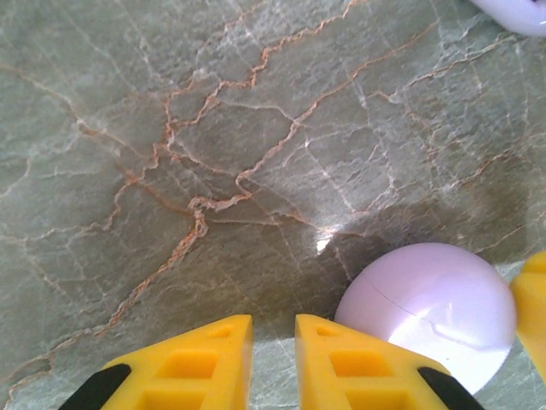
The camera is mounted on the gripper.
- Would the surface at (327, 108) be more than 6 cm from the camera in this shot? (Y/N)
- Y.
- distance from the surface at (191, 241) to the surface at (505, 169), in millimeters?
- 89 mm.
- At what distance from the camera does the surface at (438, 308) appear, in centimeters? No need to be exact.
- 8 cm.
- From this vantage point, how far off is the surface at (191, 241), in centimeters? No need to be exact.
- 8 cm.
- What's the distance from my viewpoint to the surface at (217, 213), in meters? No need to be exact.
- 0.08 m.
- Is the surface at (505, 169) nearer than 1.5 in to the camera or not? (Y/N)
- N.
